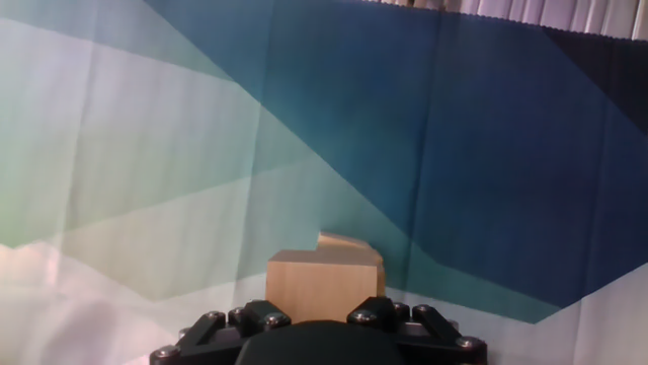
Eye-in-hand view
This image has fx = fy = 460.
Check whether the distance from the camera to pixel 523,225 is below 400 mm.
No
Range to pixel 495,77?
573 mm
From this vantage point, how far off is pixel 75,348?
553 mm
